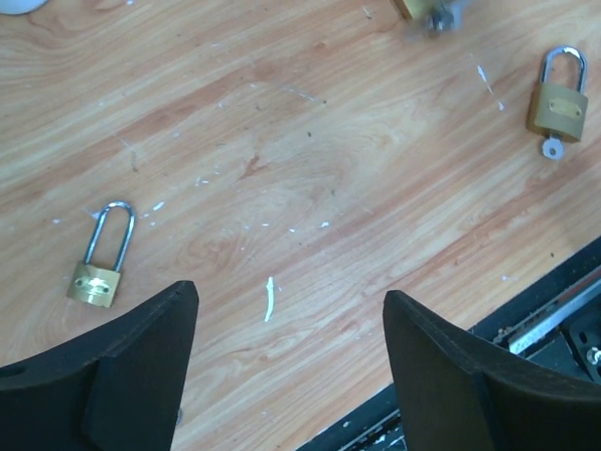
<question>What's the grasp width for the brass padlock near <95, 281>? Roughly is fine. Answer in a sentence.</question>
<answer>For the brass padlock near <95, 281>, the width is 1 inch.</answer>
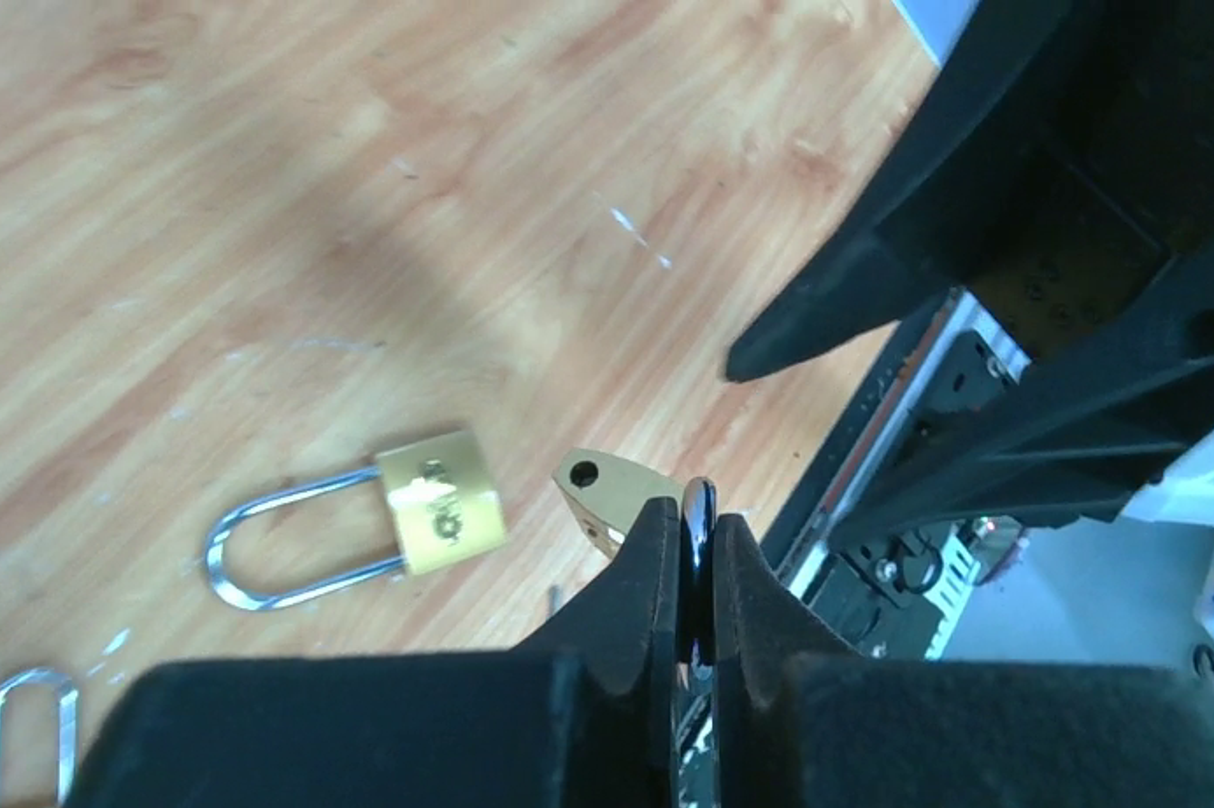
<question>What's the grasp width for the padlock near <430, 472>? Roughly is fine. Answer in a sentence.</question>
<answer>For the padlock near <430, 472>, the width is 2 inches.</answer>
